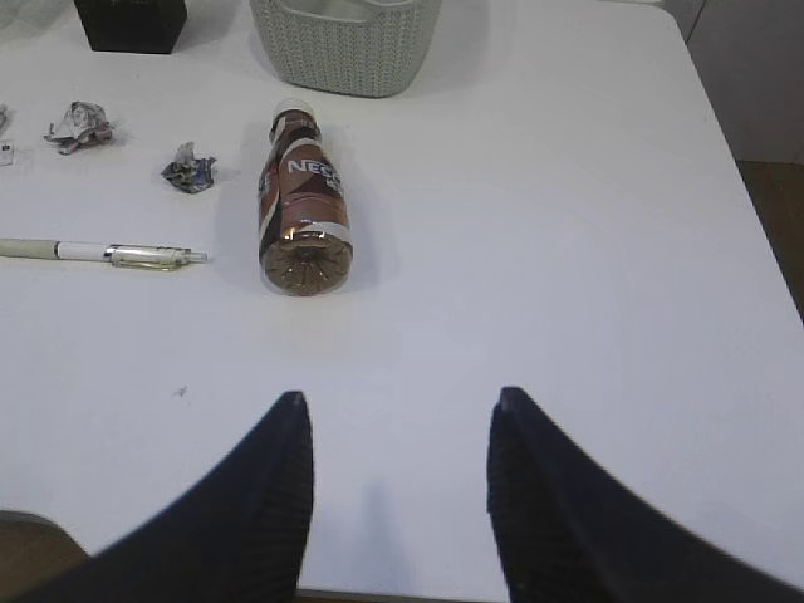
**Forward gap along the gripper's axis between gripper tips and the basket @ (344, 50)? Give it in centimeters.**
42.8 cm.

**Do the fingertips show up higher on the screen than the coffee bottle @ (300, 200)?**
No.

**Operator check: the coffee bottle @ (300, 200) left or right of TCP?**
Left.

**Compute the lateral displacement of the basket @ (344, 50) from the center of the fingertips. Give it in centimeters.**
Left: 3.5 cm.

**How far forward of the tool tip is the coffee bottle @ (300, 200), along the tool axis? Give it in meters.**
0.264 m.

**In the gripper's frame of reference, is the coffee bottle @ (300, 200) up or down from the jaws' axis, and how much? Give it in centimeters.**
Down: 4.0 cm.

